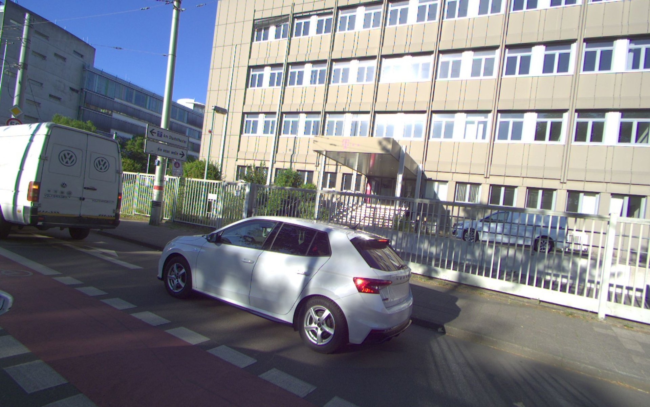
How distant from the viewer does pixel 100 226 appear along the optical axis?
797 centimetres

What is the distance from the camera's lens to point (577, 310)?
6.92 meters

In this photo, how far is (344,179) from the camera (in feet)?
97.3

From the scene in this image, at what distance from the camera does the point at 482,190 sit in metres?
24.6

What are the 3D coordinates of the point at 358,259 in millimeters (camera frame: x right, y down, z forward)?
(359, 513, 3818)

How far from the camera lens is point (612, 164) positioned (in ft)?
71.0

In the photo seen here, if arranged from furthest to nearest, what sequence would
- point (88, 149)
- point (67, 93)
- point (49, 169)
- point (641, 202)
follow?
point (67, 93) > point (641, 202) > point (88, 149) > point (49, 169)

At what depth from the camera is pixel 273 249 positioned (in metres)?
4.36

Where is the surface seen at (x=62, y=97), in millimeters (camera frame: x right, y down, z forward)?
(-45630, -19108, 57717)

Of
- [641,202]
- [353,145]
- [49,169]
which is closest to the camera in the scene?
[49,169]

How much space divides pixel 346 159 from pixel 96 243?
14.9 metres

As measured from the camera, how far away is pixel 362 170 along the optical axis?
83.5 feet

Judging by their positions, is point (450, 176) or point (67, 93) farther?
point (67, 93)

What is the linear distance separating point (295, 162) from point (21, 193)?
25082 mm

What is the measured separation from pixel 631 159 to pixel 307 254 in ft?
86.3

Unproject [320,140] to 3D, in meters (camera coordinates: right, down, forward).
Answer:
(-0.33, -4.01, 19.30)

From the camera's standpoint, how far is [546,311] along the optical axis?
6.79 meters

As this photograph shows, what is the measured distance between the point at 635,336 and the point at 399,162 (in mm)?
14346

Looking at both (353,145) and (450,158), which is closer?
(353,145)

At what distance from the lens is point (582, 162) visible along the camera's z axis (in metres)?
22.2

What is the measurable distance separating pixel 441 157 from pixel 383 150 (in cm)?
1031

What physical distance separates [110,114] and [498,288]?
3086 inches

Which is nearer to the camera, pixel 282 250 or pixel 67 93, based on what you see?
pixel 282 250
